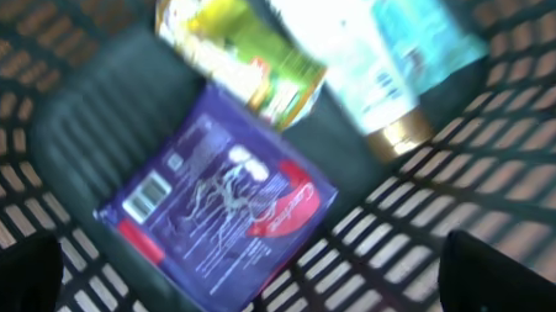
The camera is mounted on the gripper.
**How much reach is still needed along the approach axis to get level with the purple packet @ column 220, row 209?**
0.143 meters

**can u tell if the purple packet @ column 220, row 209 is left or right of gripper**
Left

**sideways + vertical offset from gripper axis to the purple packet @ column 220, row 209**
Left: 0.016 meters, then down: 0.106 meters

